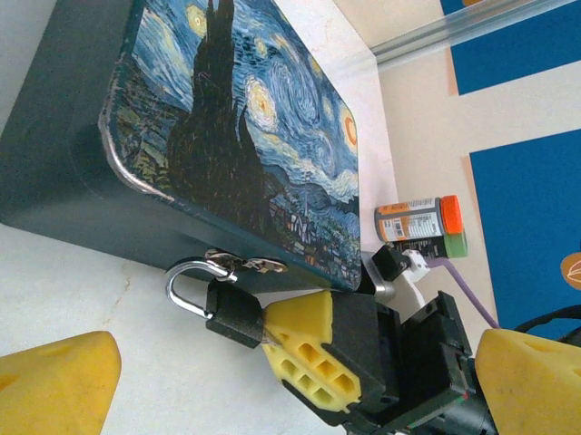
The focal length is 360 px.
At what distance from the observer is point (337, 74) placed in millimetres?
471

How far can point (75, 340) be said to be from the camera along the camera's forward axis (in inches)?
3.34

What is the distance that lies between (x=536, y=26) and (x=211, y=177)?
2.408 ft

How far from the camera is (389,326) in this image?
0.705 feet

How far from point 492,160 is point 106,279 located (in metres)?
0.665

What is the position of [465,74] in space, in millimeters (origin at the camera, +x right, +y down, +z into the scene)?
(325, -264, 663)

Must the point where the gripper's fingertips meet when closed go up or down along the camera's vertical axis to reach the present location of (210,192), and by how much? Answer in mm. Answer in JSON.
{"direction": "up", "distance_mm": 42}

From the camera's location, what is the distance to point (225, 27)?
138mm

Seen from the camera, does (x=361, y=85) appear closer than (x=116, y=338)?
No

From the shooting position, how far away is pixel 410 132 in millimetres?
708

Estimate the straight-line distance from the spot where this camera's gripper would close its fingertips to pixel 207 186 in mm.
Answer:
57

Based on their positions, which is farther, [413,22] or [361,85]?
[413,22]

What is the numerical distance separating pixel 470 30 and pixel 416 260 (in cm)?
58.0

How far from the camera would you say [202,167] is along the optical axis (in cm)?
11.6

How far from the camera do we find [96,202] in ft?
0.348

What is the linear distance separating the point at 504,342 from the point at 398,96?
714mm

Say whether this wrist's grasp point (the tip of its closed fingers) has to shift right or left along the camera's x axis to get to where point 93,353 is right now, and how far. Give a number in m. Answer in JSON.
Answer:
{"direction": "left", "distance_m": 0.049}

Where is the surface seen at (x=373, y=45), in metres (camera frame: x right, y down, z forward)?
(0.164, -0.339, 0.708)

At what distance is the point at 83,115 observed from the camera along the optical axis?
0.309 feet

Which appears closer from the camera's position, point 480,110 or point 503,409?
point 503,409

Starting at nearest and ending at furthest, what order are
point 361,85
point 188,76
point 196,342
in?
point 188,76 < point 196,342 < point 361,85

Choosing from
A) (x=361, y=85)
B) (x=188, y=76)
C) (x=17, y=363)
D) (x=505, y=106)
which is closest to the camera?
(x=17, y=363)

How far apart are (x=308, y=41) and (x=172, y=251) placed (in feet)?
1.113

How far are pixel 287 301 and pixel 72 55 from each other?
0.149 metres

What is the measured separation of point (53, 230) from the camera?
133 millimetres

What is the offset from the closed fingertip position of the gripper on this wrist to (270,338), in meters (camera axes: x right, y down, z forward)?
(-0.012, 0.030, 0.094)

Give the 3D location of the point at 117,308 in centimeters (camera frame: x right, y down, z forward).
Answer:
(-8.0, 4.3, 16.2)
